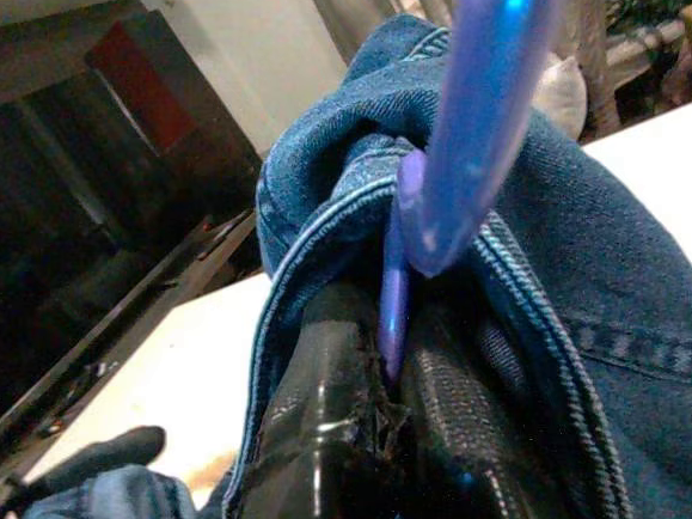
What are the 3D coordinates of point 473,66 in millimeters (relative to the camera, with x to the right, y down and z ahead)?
(17, -26, 66)

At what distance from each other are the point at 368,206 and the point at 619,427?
7.8cm

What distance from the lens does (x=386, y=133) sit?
0.105 metres

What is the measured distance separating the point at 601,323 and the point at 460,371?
0.056 metres

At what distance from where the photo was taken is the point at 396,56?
0.155 metres

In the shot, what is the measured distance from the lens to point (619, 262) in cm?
10.2

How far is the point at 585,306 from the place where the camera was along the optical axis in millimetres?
104

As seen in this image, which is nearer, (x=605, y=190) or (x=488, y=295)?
(x=488, y=295)

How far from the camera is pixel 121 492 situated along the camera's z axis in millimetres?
202

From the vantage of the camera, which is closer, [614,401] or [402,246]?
[402,246]

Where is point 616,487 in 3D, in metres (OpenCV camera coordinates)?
(0.037, 0.031, 0.067)

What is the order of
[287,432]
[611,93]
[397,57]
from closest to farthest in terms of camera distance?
[287,432]
[397,57]
[611,93]

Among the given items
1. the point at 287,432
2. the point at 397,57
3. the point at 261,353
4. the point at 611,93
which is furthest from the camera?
the point at 611,93

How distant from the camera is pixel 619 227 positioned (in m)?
0.102

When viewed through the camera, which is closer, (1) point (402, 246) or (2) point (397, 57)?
(1) point (402, 246)

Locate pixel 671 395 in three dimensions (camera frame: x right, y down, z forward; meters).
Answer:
(0.069, 0.029, 0.105)

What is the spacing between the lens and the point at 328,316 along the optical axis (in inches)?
2.94

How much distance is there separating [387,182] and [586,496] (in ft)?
0.173

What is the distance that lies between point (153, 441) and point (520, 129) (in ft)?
0.856

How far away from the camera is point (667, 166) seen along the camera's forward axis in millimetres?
473

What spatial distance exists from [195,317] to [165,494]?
666mm

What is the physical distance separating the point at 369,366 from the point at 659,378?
0.075 metres

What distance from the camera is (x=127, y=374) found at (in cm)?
83.5
